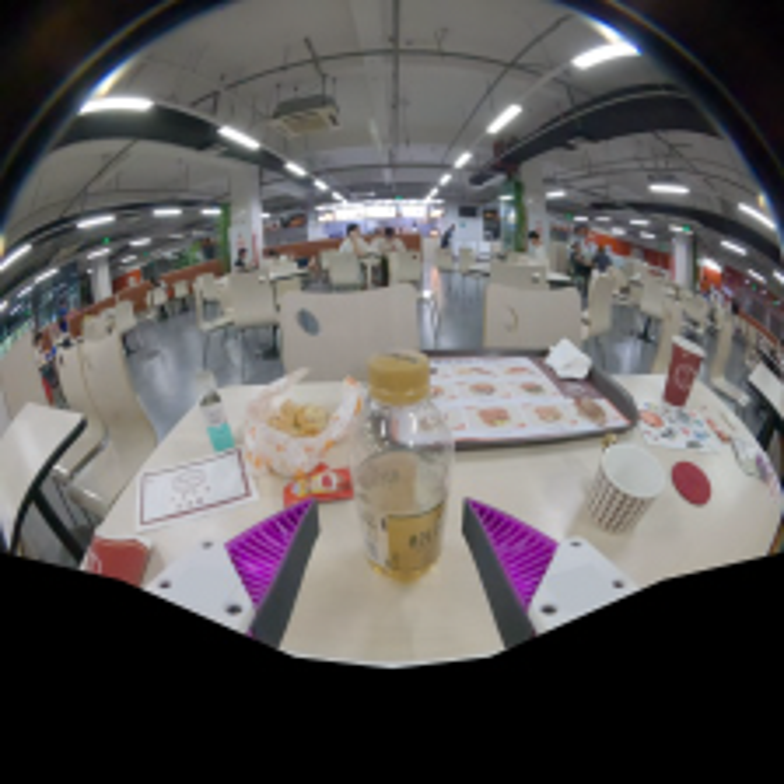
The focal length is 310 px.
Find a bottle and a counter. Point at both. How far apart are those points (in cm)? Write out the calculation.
Bottle: pixel (404, 491), depth ≈ 15.2 cm
Counter: pixel (561, 474), depth ≈ 30.8 cm
Offset in the image plane ≈ 19.5 cm
Depth offset = 30.8 - 15.2 = 15.6 cm
Distance = sqrt(offset in the image plane^2 + depth offset^2) = sqrt(19.5^2 + 15.6^2) = 25.0 cm
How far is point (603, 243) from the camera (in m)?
5.65
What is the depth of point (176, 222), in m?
4.95
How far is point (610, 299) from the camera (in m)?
1.68
